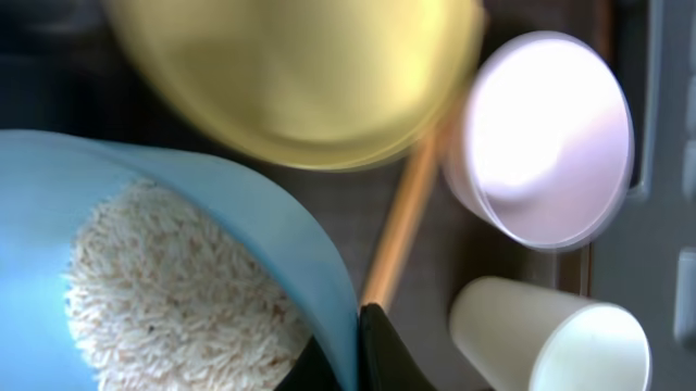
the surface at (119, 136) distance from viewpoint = 17.3 cm
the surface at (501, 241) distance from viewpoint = 25.0 cm
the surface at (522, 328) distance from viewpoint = 18.0 cm
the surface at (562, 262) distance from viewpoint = 26.8 cm
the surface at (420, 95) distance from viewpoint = 21.5 cm
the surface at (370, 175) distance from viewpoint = 21.7 cm
